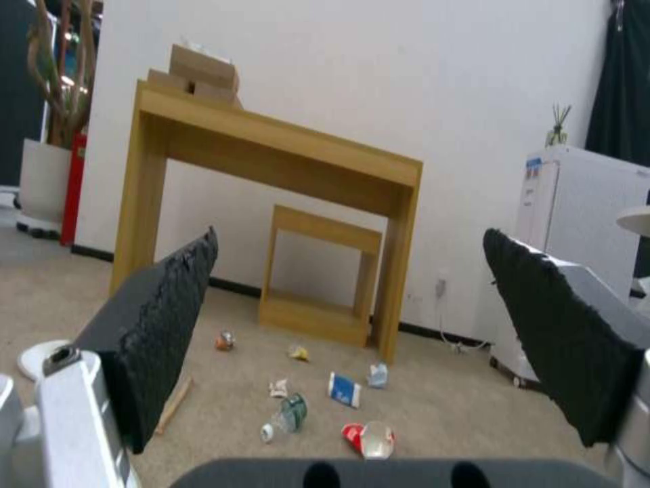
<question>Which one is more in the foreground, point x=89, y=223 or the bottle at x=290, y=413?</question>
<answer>The bottle at x=290, y=413</answer>
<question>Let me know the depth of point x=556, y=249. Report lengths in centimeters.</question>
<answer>Approximately 172.7 cm</answer>
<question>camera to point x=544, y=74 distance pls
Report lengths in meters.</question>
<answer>Approximately 2.341 m</answer>
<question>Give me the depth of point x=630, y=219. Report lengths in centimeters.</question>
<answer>Approximately 128.7 cm</answer>
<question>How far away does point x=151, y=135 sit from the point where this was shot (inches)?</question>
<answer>Approximately 63.9 in</answer>
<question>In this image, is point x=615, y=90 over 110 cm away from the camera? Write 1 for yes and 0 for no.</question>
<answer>1</answer>
